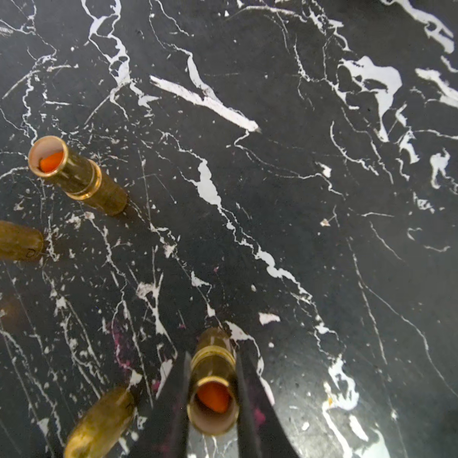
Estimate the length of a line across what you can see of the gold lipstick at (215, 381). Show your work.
Actual size ≈ 1.5 cm
Opposite edges: (190, 381), (236, 381)
Size in pixels = 236 − 190 = 46 px
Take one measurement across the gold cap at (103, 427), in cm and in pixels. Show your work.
Actual size ≈ 1.9 cm
Opposite edges: (85, 413), (118, 439)
Size in pixels = √((118 − 85)² + (439 − 413)²) = 42 px
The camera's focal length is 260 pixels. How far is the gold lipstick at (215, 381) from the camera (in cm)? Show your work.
Depth = focal length × actual size / size in pixels = 260 × 1.5 / 46 = 8.5 cm
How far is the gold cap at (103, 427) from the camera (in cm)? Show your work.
Depth = focal length × actual size / size in pixels = 260 × 1.9 / 42 = 11.8 cm
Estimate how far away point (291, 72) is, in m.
0.16
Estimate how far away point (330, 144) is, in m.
0.15
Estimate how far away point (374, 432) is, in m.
0.12
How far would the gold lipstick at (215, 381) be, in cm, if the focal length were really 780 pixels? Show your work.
Depth = focal length × actual size / size in pixels = 780 × 1.5 / 46 = 25.4 cm
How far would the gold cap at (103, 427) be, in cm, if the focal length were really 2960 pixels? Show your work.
Depth = focal length × actual size / size in pixels = 2960 × 1.9 / 42 = 133.9 cm
